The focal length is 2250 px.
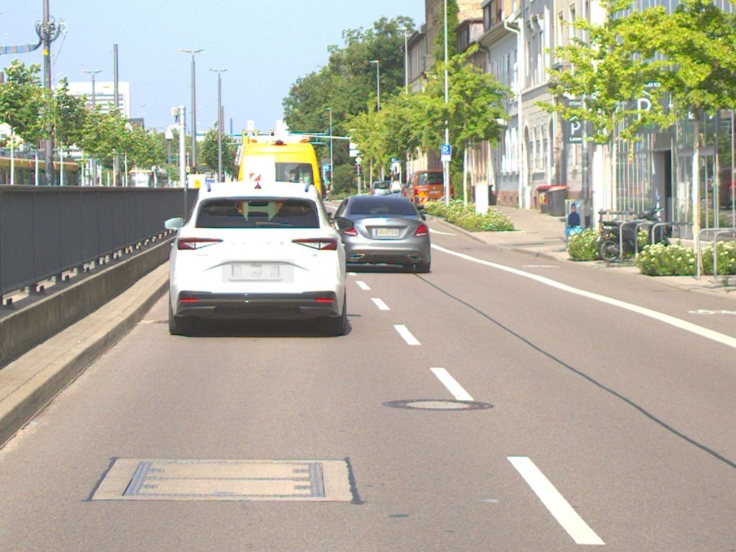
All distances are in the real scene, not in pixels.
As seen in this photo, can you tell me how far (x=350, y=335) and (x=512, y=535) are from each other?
13.0 m

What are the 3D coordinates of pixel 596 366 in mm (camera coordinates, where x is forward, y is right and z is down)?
(19226, 1941, 762)

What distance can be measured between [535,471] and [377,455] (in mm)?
1053

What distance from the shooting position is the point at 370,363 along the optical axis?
19.2 metres

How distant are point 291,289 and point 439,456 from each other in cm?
936

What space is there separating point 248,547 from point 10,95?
2415 inches

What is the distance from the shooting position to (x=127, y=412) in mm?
14795

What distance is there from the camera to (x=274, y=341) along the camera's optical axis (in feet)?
71.5

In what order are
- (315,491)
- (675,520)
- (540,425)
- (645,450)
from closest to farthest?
(675,520) < (315,491) < (645,450) < (540,425)

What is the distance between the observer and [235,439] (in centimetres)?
1336

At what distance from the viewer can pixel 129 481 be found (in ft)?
37.6

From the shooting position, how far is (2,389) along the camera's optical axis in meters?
14.8

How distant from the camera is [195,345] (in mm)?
21045

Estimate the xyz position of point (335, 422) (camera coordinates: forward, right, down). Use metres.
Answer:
(14.33, -0.20, 0.92)

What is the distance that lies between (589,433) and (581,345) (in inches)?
305

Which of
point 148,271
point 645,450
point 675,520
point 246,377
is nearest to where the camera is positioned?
point 675,520

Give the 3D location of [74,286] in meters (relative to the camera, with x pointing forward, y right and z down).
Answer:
(21.33, -2.78, 0.10)

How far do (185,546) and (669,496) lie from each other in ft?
9.33

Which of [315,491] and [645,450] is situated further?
[645,450]

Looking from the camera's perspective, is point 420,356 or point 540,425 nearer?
point 540,425

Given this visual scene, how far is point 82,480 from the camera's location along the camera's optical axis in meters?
11.5

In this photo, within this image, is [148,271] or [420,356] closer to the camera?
[420,356]

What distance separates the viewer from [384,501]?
1090 cm
